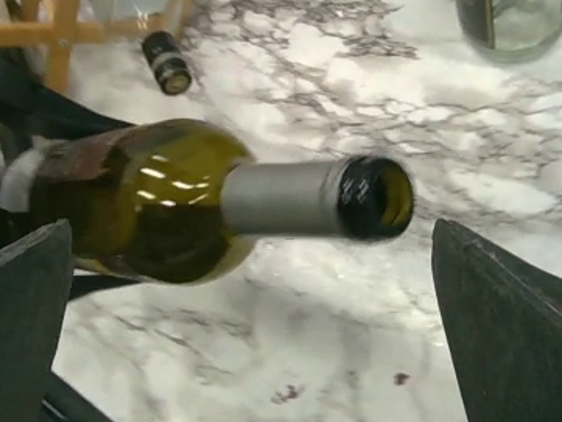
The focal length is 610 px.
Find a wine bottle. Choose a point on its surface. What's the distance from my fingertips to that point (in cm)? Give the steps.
Where the fingertips would meet: pixel (250, 235), depth: about 14.9 cm
Wine bottle: pixel (167, 201), depth: about 24.5 cm
Ahead = object depth - fingertip depth = 24.5 - 14.9 = 9.6 cm
Right of the fingertips: about -3.7 cm
Down from the fingertips: about -0.1 cm
Total distance = sqrt(ahead^2 + right^2 + down^2) = sqrt(9.6^2 + (-3.7)^2 + (-0.1)^2) = 10.3 cm
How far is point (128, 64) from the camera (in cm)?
63.6
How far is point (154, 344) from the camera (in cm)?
49.4
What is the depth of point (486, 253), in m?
0.115
